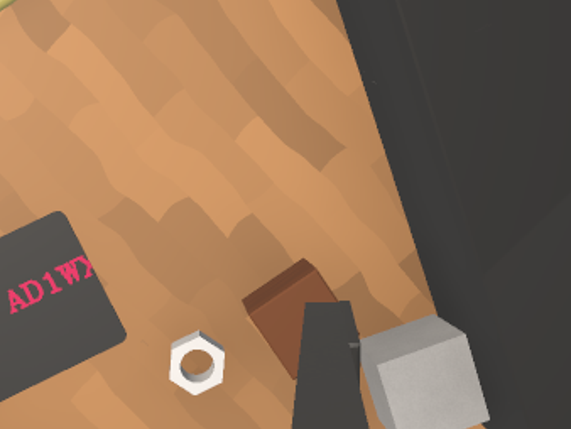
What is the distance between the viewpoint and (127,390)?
0.917 feet

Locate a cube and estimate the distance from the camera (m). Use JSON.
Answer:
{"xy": [423, 380], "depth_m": 0.261}

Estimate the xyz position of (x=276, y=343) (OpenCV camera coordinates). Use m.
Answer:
(-0.003, 0.044, 0.257)

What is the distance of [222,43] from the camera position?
274 mm

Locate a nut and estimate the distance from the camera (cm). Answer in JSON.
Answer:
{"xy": [203, 379], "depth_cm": 27.6}

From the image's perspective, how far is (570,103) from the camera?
22.8 cm

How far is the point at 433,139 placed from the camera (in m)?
0.228

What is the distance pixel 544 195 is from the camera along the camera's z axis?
9.03 inches

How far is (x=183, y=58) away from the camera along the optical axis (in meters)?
0.273

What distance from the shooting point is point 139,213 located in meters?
0.275

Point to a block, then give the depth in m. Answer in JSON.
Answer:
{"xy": [286, 309], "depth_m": 0.257}

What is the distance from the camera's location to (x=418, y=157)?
24.9cm
